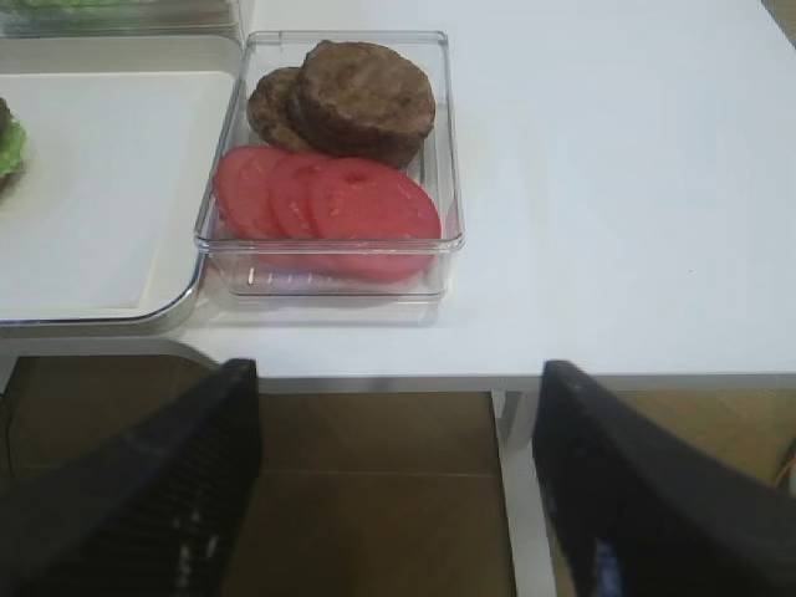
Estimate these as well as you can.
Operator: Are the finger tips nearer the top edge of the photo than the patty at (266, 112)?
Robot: no
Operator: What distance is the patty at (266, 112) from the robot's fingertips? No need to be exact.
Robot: 29 cm
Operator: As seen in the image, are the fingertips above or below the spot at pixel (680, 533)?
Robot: above
